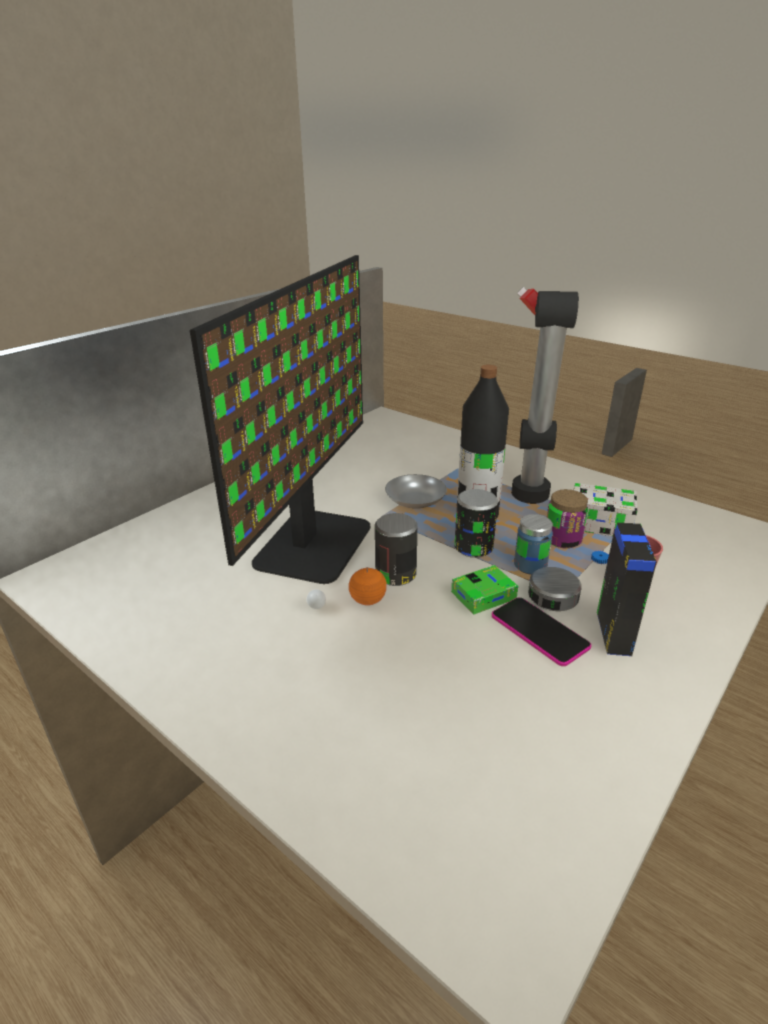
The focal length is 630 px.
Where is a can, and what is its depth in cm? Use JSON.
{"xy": [475, 523], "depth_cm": 113.7}
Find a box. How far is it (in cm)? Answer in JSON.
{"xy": [607, 507], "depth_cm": 121.1}
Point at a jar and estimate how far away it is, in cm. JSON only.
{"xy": [533, 543], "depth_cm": 109.4}
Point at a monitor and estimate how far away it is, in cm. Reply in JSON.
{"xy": [284, 419], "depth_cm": 100.7}
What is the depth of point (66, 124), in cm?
382.9
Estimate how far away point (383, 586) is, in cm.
104.6
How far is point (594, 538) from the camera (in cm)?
123.3
